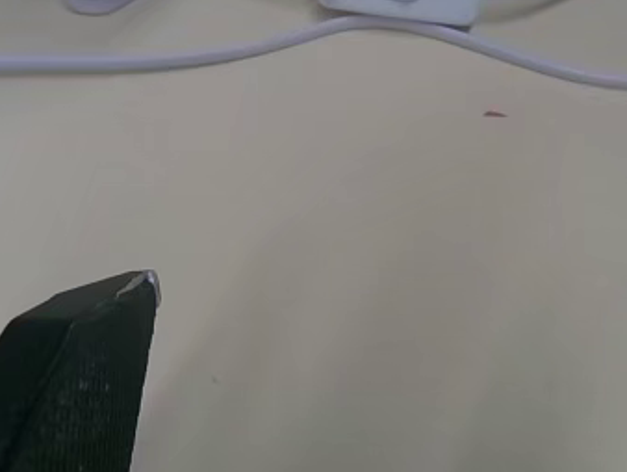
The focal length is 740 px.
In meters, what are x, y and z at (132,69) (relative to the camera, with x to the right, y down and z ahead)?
(-0.059, -0.055, 0.243)

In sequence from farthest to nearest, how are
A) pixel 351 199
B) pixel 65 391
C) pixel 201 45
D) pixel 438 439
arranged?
pixel 201 45
pixel 351 199
pixel 438 439
pixel 65 391

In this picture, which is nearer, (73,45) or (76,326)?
(76,326)

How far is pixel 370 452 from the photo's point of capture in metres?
0.162

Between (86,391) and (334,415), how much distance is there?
9.8 centimetres

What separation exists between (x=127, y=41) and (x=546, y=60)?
5.62 inches

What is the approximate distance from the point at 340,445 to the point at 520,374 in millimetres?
46

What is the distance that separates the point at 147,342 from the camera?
0.330ft

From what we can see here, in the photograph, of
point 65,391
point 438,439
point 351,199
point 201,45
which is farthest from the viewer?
point 201,45

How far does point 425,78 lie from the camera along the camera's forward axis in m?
0.241

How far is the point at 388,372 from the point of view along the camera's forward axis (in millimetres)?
174

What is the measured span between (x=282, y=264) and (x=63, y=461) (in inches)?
4.90

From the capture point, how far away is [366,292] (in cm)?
18.8

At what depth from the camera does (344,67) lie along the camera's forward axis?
0.801 ft

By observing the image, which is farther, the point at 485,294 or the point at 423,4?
the point at 423,4

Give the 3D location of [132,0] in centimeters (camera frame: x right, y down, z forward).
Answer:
(-6.5, -8.5, 26.6)

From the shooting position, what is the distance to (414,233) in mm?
200

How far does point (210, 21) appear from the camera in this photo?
26.0cm

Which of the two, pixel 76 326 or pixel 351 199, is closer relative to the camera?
pixel 76 326

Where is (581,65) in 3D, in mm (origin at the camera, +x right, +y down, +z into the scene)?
(92, -58, 245)

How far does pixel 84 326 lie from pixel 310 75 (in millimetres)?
176

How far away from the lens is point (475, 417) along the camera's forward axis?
0.545ft

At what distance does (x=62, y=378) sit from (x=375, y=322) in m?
0.119
